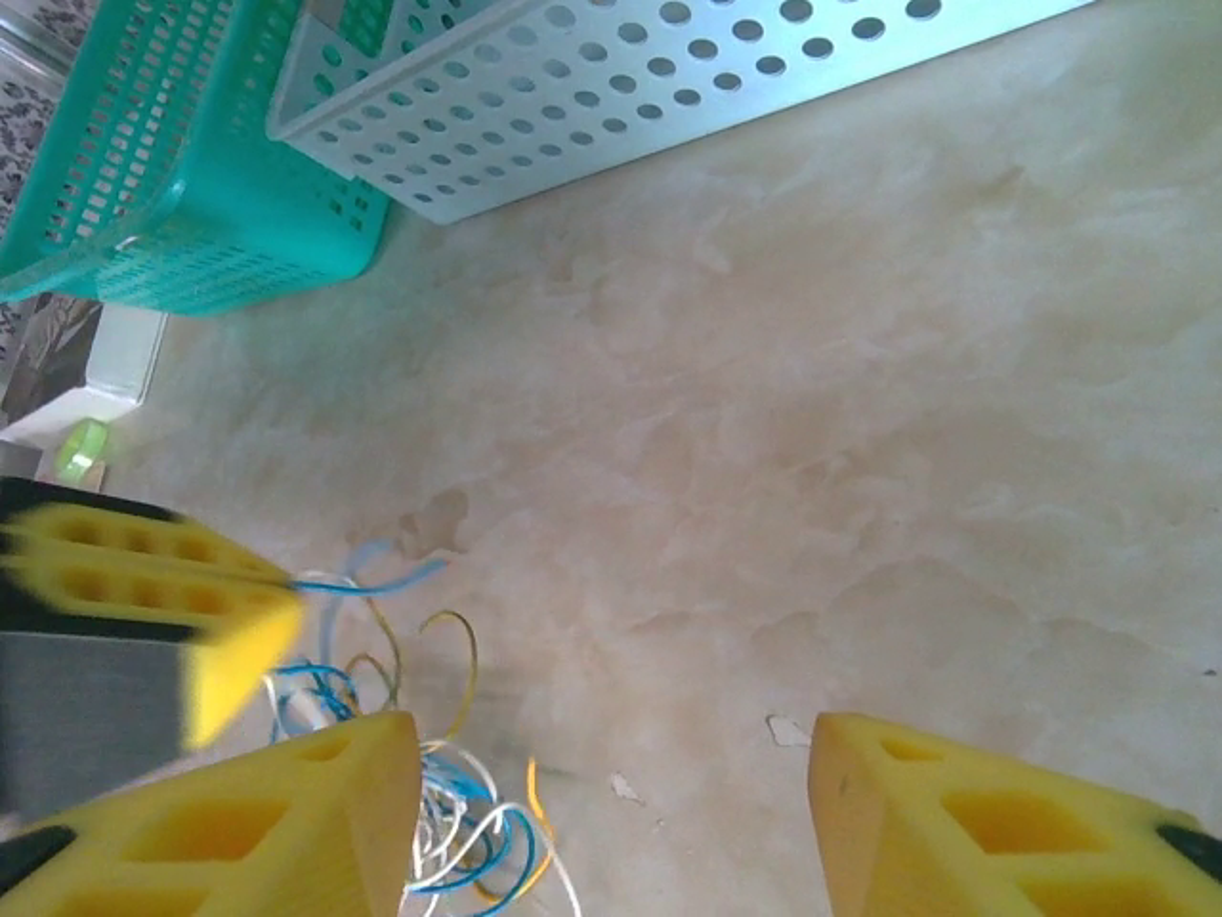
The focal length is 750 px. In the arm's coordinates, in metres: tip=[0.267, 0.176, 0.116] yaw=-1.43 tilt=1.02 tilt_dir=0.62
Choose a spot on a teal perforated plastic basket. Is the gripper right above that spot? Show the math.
Teal perforated plastic basket: at (159, 201)
Going straight down, the gripper lands at: (892, 765)
Gap right in the picture ≈ -0.205 m
Gap up in the picture ≈ 0.197 m
Picture right, in the arm's axes = (cos(yaw), sin(yaw)) = (cos(-1.43), sin(-1.43)) = (0.140, -0.990)
Picture up, in the arm's axes = (-sin(yaw), cos(yaw)) = (0.990, 0.140)
Move = gap right × picture right + gap up × picture up = -0.205 × (0.140, -0.990) + 0.197 × (0.990, 0.140) = (0.166, 0.231) m
Target = tip + move = (0.267, 0.176) + (0.166, 0.231) = (0.433, 0.407) m
Length of the move = √(0.166² + 0.231²) = 0.284 m
Lined up (within 0.02 m)? 0.284 ≥ 0.02, so no
